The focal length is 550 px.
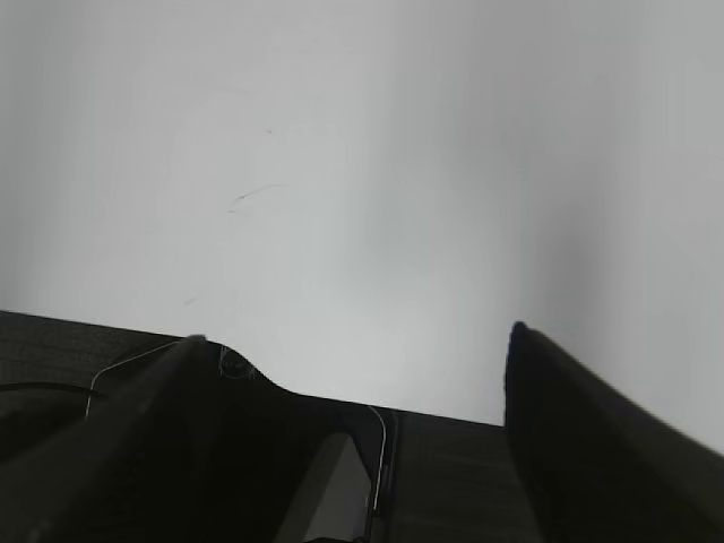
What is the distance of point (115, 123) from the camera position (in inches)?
14.66

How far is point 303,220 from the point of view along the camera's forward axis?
36.0cm

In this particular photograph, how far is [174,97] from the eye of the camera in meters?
0.370

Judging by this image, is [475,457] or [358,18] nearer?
[358,18]

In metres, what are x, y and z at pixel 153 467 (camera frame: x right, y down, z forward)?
(-0.033, 0.034, 0.087)

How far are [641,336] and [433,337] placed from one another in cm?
12.5

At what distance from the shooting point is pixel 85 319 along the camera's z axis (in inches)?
14.50

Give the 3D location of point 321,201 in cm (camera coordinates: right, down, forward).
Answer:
(-2.8, -3.2, 35.9)

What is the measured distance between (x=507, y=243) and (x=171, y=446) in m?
0.284

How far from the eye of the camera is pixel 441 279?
351mm

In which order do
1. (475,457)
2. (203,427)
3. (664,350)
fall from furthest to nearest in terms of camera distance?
1. (475,457)
2. (664,350)
3. (203,427)

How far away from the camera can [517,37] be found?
13.86 inches

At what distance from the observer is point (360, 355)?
35.3 centimetres

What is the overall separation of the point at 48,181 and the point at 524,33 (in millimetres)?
326

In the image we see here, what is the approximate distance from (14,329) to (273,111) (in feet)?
3.292

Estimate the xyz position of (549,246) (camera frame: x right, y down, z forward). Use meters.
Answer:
(0.115, -0.003, 0.346)

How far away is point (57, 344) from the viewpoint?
1.093 m

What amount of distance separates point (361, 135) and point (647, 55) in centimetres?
18.3

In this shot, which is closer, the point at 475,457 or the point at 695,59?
the point at 695,59

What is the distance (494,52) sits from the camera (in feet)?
1.158

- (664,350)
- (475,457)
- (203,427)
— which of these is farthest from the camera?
(475,457)

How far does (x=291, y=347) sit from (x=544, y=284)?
0.540 feet

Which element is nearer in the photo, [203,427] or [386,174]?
[203,427]
